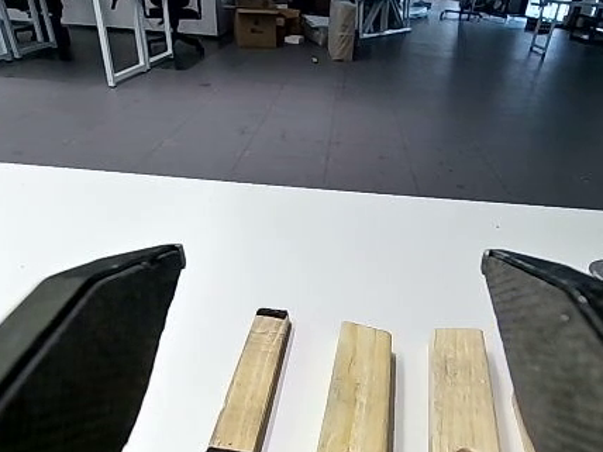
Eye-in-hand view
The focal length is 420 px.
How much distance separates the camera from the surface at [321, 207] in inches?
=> 18.1 in
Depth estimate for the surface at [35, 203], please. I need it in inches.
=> 17.6 in
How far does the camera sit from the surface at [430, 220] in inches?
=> 17.4 in
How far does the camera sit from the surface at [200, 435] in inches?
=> 9.4 in
